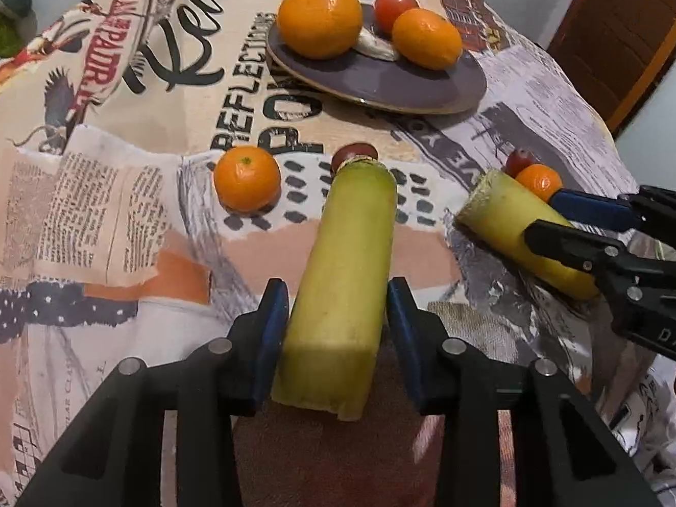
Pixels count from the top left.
Determine whether the yellow-green corn cob at (336, 319) is narrower than 0.05 metres. Answer yes or no.
Answer: yes
How much is the distance from the tomato at (393, 3) to the yellow-green corn cob at (336, 319)? Reply in plain English.
Answer: About 0.283 metres, straight-line.
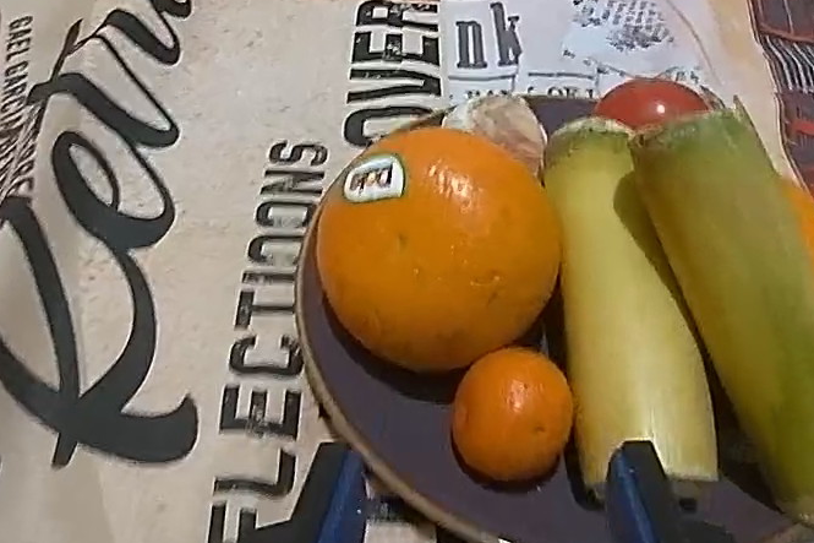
Determine whether the large stickered orange is narrower than 0.029 metres. Answer yes or no.
Answer: no
How much is the distance from the dark plate at (546, 524) to the large stickered orange at (437, 231)? Reply in plain English.
Answer: About 0.080 metres, straight-line.
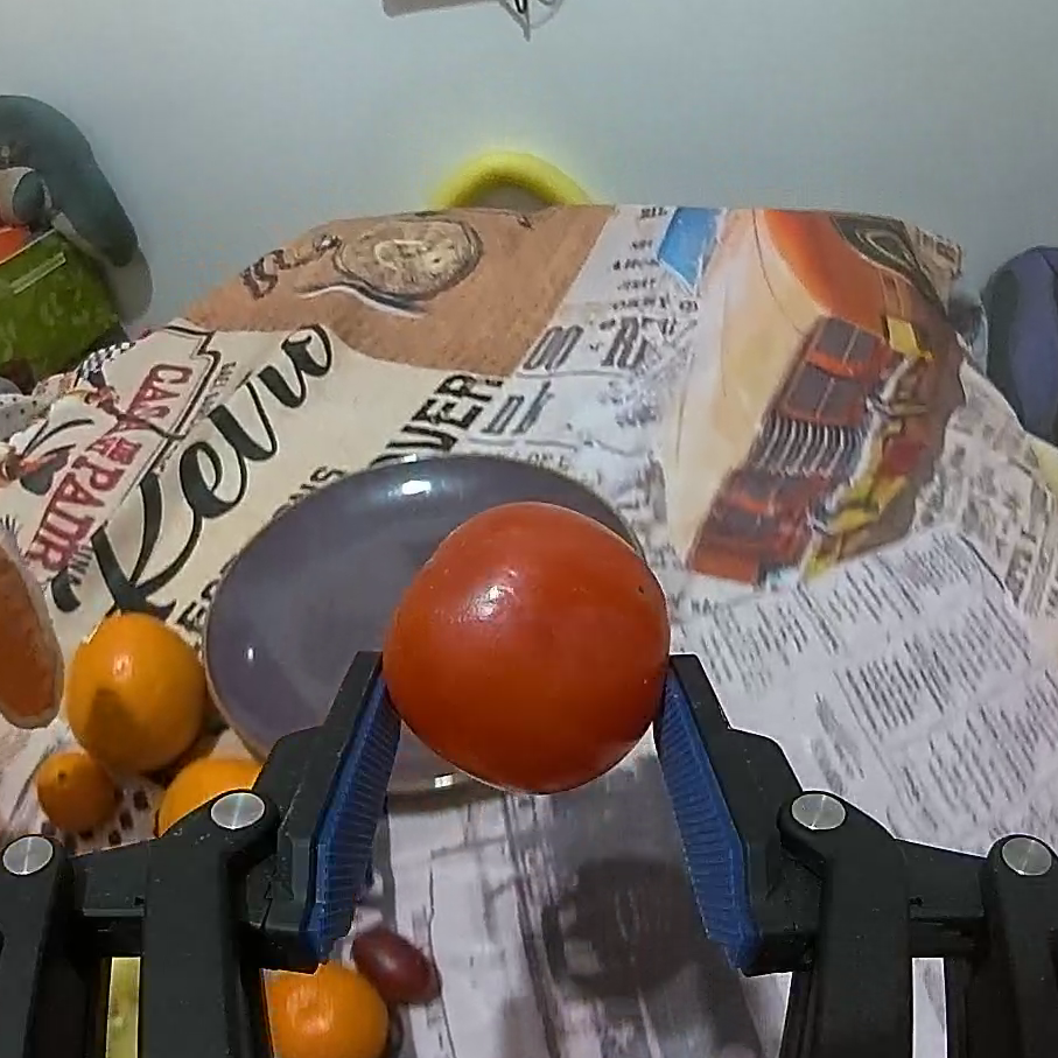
Determine whether the red tomato is narrower than 0.08 metres. Answer yes or no.
Answer: yes
How much is the distance from the grey plate at (310, 593) to the red tomato at (531, 635)? Reply in plain English.
Answer: About 0.250 metres, straight-line.
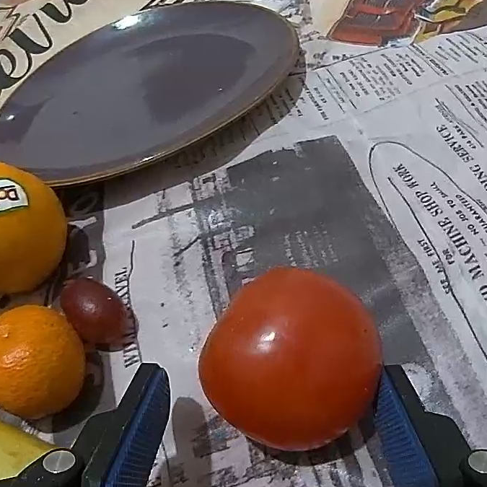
How much is the distance from the red tomato at (290, 363) to the grey-purple plate at (150, 84)? Reply in plain English.
Answer: About 0.216 metres, straight-line.
